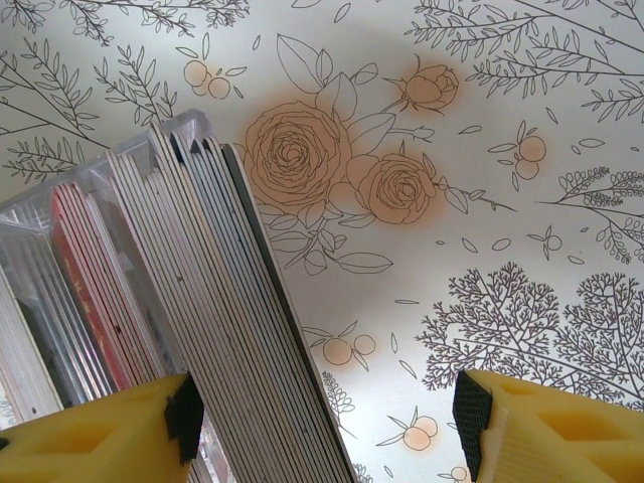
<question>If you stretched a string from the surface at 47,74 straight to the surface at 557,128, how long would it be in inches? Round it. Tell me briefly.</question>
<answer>approx 8 inches</answer>
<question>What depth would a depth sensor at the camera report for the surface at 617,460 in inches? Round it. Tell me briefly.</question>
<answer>2 inches from the camera.</answer>
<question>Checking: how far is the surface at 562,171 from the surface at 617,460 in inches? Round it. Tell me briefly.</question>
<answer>About 5 inches.</answer>
